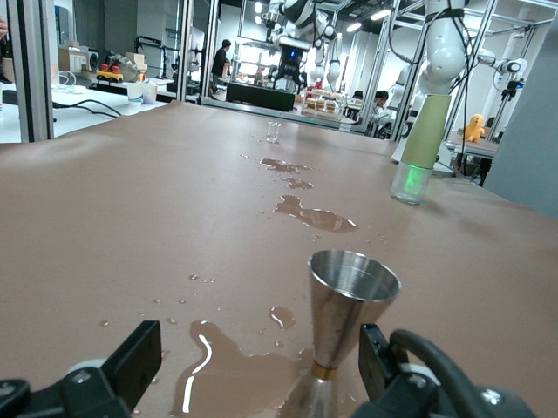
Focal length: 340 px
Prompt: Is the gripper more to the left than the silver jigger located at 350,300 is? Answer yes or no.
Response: Yes

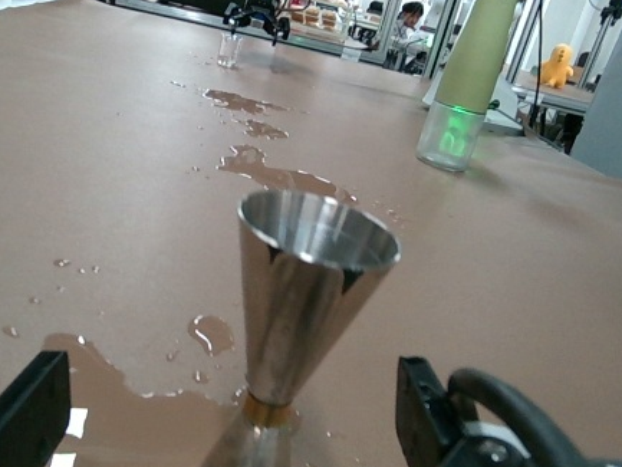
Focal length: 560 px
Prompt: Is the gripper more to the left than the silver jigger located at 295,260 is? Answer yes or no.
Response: Yes

